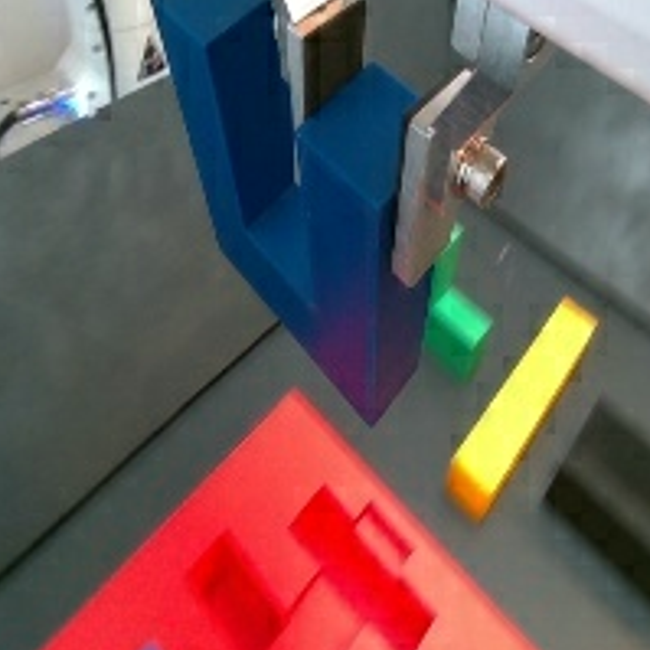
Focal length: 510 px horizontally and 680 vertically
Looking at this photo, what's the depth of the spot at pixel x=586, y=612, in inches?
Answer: Around 15.6 inches.
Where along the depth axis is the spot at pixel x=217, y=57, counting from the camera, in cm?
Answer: Looks like 15.8 centimetres.
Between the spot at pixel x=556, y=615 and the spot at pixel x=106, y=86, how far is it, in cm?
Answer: Approximately 59.1 centimetres.
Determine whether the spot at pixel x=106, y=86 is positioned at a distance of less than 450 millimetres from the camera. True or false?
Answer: False.
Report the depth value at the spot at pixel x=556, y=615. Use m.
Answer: The camera is 0.394 metres from the spot at pixel x=556, y=615.
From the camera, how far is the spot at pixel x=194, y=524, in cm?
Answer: About 36.2 centimetres.
